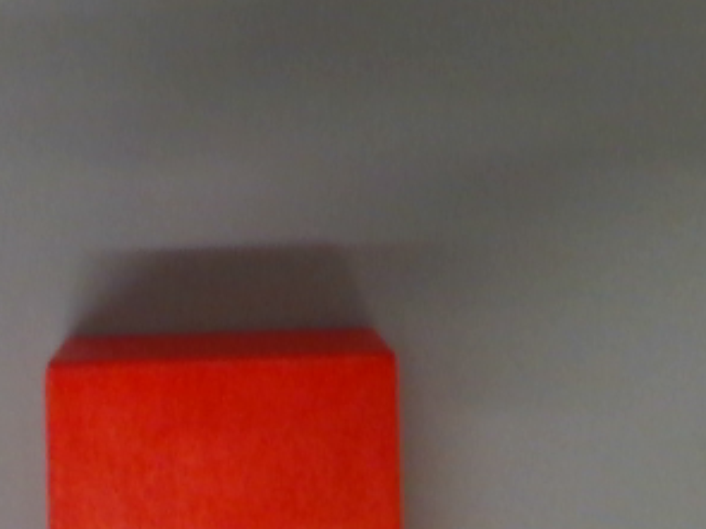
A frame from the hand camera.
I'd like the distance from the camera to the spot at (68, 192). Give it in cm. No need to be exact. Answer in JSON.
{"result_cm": 20}
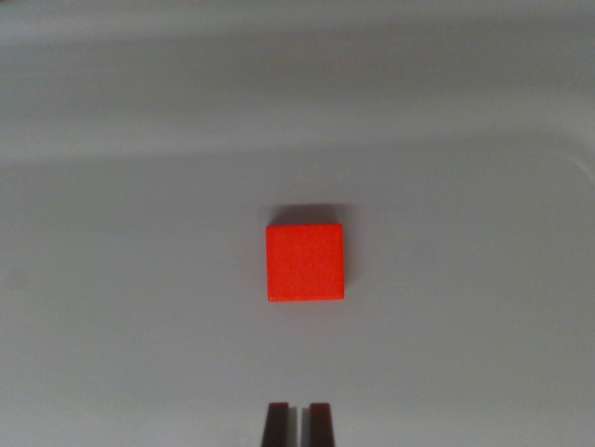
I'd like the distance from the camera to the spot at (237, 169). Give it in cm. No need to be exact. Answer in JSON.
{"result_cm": 34}
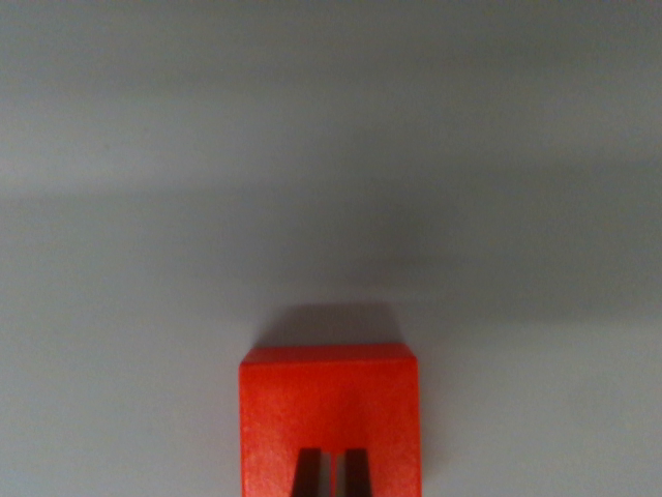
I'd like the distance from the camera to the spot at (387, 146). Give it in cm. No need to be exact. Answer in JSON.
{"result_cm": 17}
